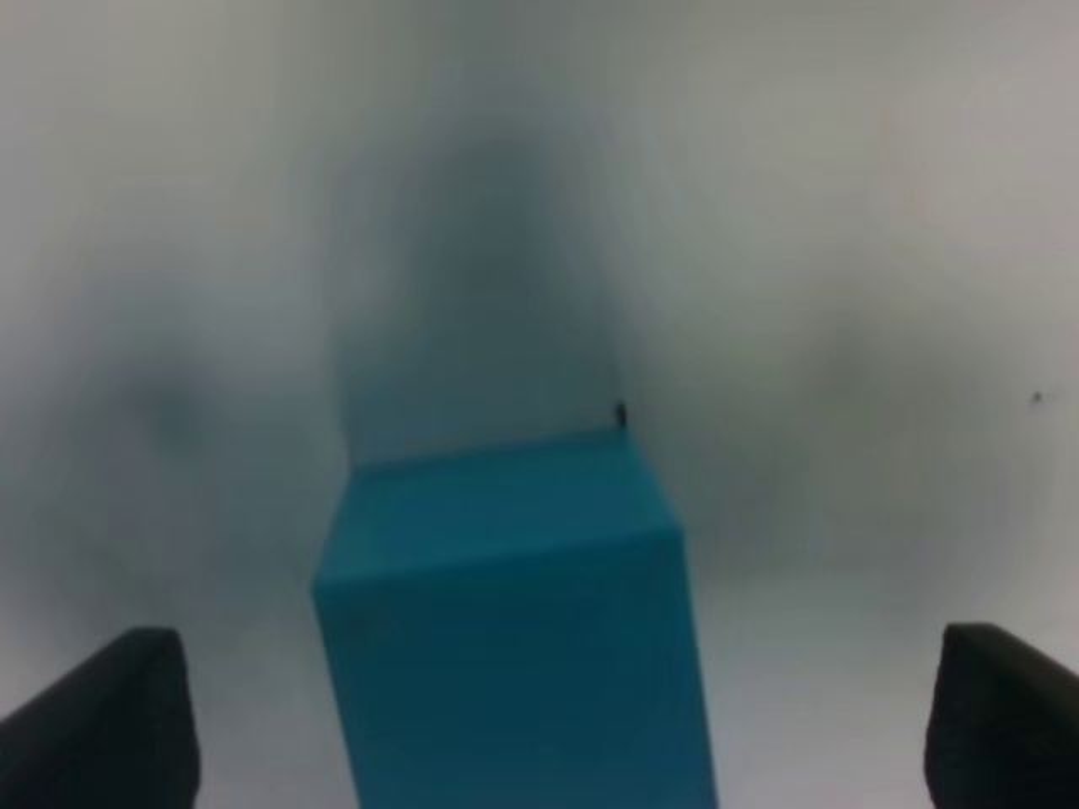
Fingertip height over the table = 0.032 m.
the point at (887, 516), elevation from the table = 0.000 m.
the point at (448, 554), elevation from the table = 0.037 m.
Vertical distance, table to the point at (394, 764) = 0.042 m.
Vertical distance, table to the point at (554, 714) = 0.041 m.
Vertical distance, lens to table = 0.144 m.
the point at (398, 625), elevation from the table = 0.041 m.
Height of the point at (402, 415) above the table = 0.000 m.
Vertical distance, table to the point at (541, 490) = 0.017 m.
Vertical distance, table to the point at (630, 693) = 0.041 m.
